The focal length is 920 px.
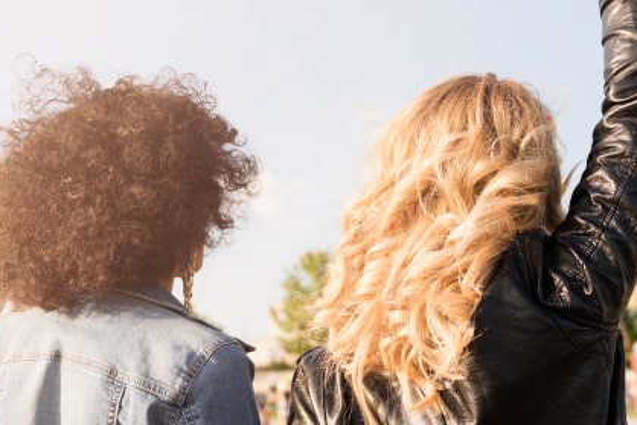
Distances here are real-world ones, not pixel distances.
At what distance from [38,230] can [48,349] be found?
21 centimetres

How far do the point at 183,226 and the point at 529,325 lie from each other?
0.66m

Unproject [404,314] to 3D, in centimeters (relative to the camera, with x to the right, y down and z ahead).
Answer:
(14, 16, 144)

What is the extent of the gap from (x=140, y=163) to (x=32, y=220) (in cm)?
22

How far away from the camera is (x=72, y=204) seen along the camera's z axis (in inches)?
64.8

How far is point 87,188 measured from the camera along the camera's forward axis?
5.42 ft

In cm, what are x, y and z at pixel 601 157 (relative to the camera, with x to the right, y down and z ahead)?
(46, -9, 147)

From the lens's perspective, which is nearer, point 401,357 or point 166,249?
point 401,357

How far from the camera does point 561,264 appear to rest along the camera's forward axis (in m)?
1.41

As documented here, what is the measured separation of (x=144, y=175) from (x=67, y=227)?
0.16m

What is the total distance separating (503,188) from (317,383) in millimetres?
447

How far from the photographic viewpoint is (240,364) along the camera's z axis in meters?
1.56

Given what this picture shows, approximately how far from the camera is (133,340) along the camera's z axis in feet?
5.14

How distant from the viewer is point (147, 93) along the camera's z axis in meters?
1.74

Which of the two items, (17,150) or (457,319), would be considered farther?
(17,150)

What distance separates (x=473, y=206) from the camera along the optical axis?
4.84 feet

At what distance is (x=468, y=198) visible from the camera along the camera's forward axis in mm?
1491

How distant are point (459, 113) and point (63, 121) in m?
0.71

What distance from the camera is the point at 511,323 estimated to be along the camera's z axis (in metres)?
1.38

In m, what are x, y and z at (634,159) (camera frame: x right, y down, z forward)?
(0.50, -0.08, 1.44)
